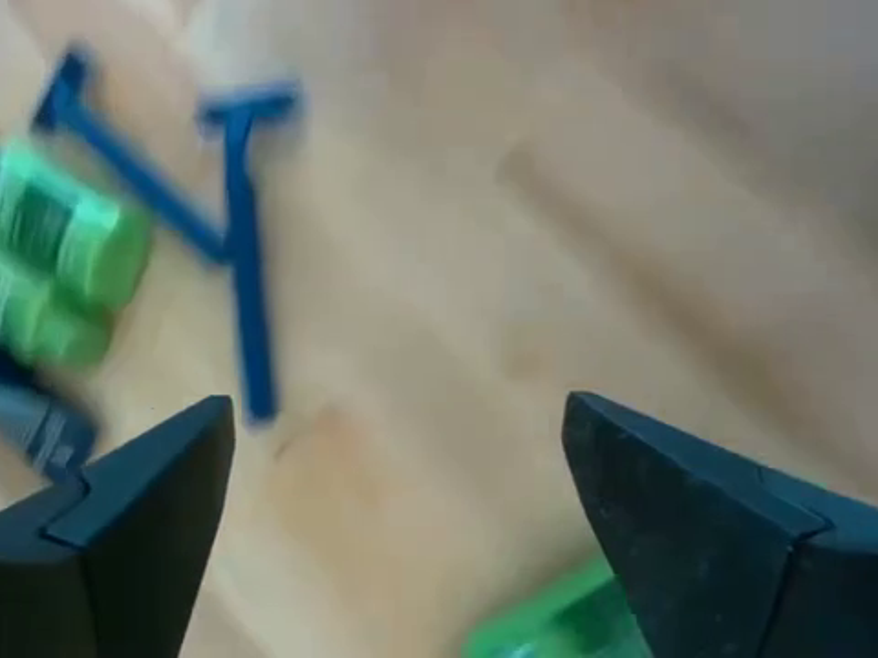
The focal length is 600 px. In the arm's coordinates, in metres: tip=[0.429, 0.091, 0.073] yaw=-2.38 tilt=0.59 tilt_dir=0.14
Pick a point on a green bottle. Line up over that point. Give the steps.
Green bottle: pixel (48, 218)
Going straight down, the gripper lands at: (518, 382)
Error right in the image: about -0.165 m
Error up in the image: about 0.056 m
Image right, in the arm's axes = (cos(yaw), sin(yaw)) = (cos(-2.38), sin(-2.38)) = (-0.724, -0.690)
Image up, in the arm's axes = (-sin(yaw), cos(yaw)) = (0.690, -0.724)
Move = error right * image right + error up * image up = -0.165 * (-0.724, -0.690) + 0.056 * (0.690, -0.724) = (0.158, 0.073) m
Goal = tip + move = (0.429, 0.091) + (0.158, 0.073) = (0.587, 0.164) m
Length of the move = sqrt(0.158^2 + 0.073^2) = 0.174 m
Lined up already (within 0.02 m)? 0.174 >= 0.02, so no
